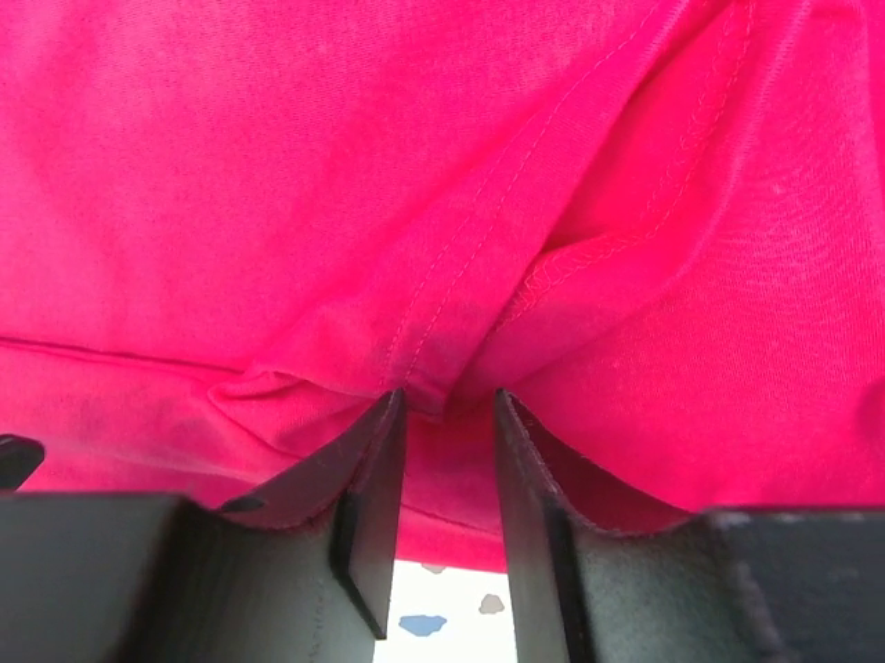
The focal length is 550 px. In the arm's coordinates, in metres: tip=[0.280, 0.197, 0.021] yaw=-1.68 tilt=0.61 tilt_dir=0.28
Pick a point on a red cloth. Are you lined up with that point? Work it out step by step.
Red cloth: at (281, 213)
Going straight down, the gripper lands at: (448, 405)
Offset right in the picture: about -0.051 m
Offset up in the picture: about 0.050 m
Picture right, in the arm's axes = (cos(yaw), sin(yaw)) = (cos(-1.68), sin(-1.68)) = (-0.109, -0.994)
Picture up, in the arm's axes = (-sin(yaw), cos(yaw)) = (0.994, -0.109)
Move = offset right * picture right + offset up * picture up = -0.051 * (-0.109, -0.994) + 0.050 * (0.994, -0.109) = (0.055, 0.045) m
New position = tip + move = (0.280, 0.197) + (0.055, 0.045) = (0.335, 0.242) m
Length of the move = sqrt(0.055^2 + 0.045^2) = 0.071 m
Lined up (within 0.02 m)? 0.071 >= 0.02, so no
